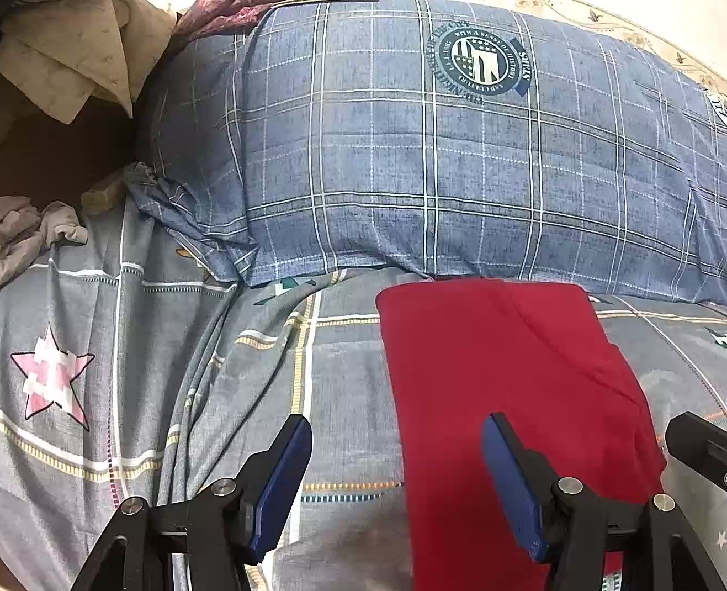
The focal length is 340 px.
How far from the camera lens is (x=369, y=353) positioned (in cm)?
34.7

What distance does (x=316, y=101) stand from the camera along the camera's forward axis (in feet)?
1.470

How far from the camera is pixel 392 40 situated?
41.7 cm

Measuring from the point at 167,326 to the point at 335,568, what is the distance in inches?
11.62

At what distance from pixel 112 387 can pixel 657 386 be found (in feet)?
1.751

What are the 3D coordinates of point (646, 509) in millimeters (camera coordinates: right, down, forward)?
(69, 51, 51)

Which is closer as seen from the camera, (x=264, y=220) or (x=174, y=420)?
(x=174, y=420)

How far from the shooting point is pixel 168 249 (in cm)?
41.3

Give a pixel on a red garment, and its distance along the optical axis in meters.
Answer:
(502,396), 0.216 meters

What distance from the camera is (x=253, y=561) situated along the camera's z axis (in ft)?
0.193

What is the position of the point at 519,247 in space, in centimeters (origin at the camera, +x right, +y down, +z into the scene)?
(22.6, -7.5, 47.0)

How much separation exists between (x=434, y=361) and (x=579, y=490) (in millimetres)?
191

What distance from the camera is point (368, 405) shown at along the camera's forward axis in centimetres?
29.3

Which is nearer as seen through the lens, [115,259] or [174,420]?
[174,420]

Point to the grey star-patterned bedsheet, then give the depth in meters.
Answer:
(116, 368), 0.256 meters

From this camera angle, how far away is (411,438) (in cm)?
21.4

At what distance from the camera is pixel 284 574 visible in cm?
15.9

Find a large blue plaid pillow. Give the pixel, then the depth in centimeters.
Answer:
(475,175), 45.1 centimeters

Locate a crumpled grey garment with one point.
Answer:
(0, 241)

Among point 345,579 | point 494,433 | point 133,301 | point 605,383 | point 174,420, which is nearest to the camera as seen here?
point 494,433

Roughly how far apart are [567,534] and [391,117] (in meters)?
0.496
